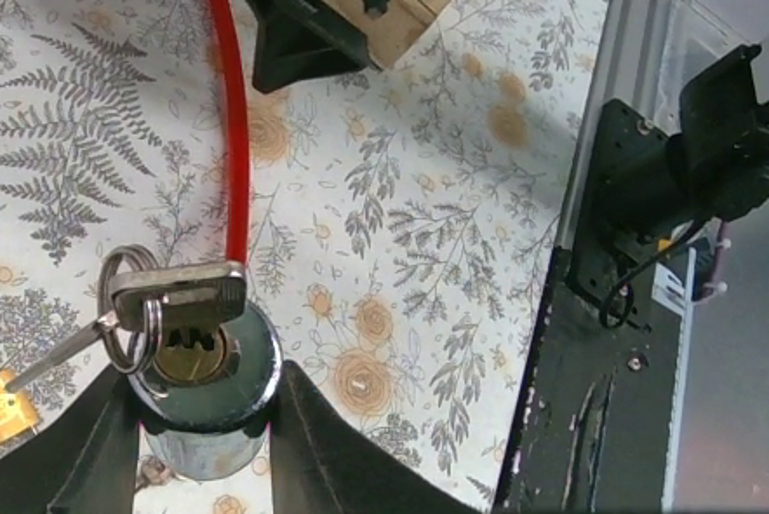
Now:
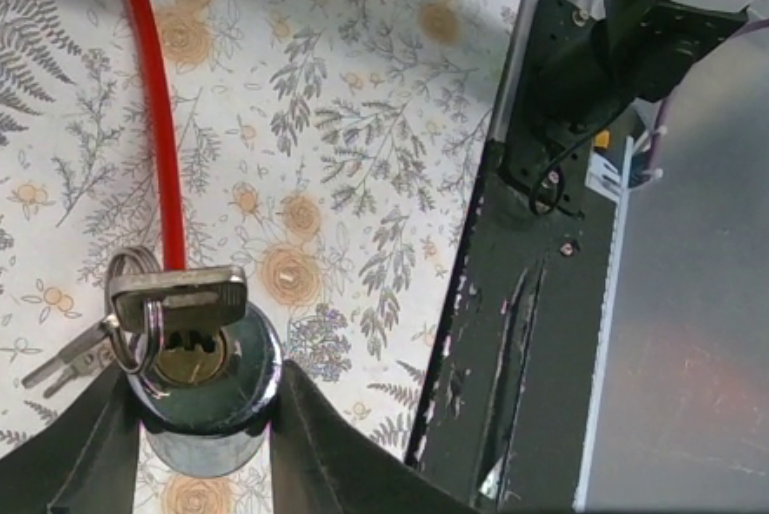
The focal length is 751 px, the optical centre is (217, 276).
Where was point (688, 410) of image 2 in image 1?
out of view
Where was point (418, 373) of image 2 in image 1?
[488, 491]
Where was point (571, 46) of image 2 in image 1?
[642, 157]
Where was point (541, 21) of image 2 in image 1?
[606, 128]
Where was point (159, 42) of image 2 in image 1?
[245, 136]
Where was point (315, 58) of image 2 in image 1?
[389, 158]
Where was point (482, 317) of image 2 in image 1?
[551, 433]
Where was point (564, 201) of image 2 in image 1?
[632, 314]
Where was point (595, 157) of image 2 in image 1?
[660, 268]
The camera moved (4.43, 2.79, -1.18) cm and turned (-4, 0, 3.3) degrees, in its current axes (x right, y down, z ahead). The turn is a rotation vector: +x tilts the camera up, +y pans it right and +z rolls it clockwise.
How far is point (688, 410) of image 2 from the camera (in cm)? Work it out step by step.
Match in image 1: out of view, so can't triangulate
Depth ≈ 54.7 cm
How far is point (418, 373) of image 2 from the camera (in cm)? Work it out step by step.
Match in image 1: (488, 491)
Lens distortion: small
Corrected for the turn = (488, 491) rotated by (4, 0, -3.3) degrees = (494, 420)
Disparity in x = 494 − 418 = 76 px
Pixels from centre = 494 − 217 = 277 px
Depth = (focal length × move right − pixels from centre × move ahead) ÷ disparity = (751 × 4.43 − 277 × (-1.18)) ÷ 76 = (3326.93 − (-326.86)) ÷ 76 = 3653.79 ÷ 76 = 48.1 cm
